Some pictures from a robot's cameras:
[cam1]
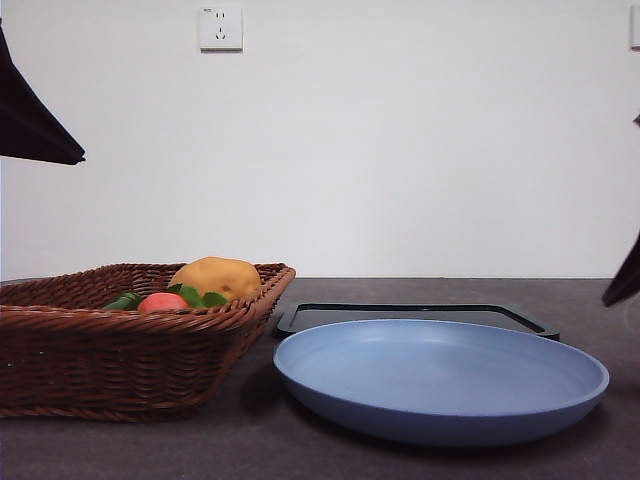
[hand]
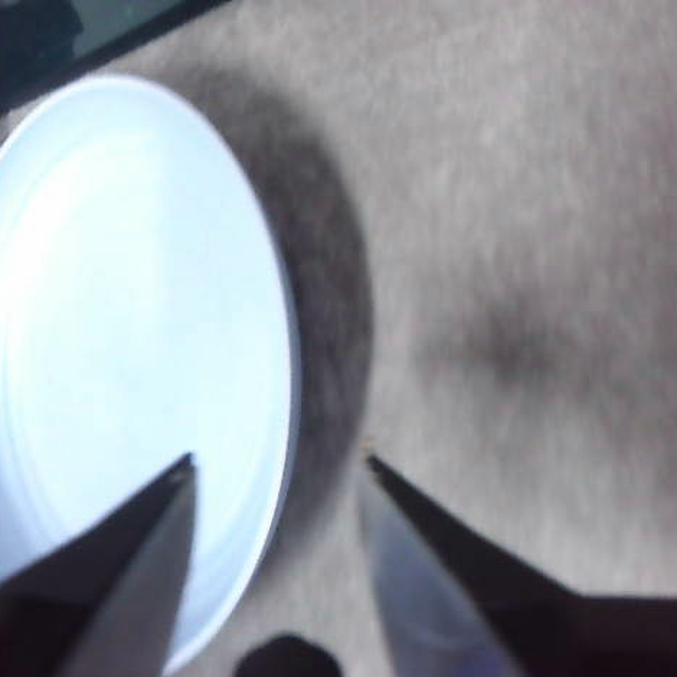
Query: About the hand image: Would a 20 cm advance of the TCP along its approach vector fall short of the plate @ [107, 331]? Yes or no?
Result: No.
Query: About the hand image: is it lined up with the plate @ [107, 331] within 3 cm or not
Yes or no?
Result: No.
